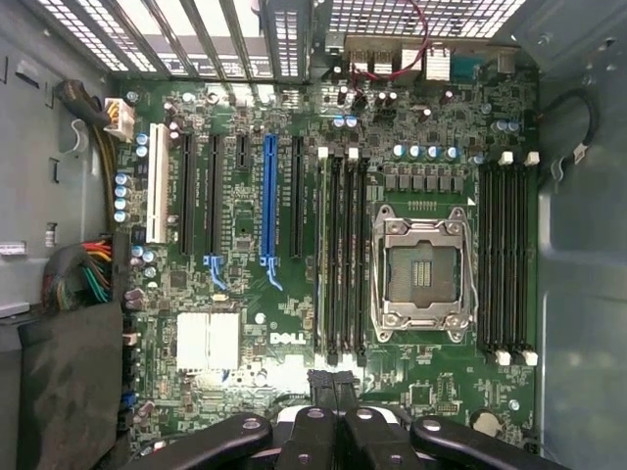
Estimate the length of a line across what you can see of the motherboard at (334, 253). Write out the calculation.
True size ≈ 30.4 cm
Edge pixels: (132, 253), (534, 253)
Size in the image = 534 − 132 = 402 px
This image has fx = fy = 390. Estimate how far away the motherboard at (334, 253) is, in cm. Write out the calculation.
Distance = focal length × true size ÷ size in the image = 390 × 30.4 ÷ 402 = 29.5 cm
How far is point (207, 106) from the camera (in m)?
0.292
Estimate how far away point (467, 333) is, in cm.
29.4
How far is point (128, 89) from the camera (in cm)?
29.0
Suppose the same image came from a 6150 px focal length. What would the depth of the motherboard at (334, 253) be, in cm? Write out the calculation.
Distance = focal length × true size ÷ size in the image = 6150 × 30.4 ÷ 402 = 465.1 cm
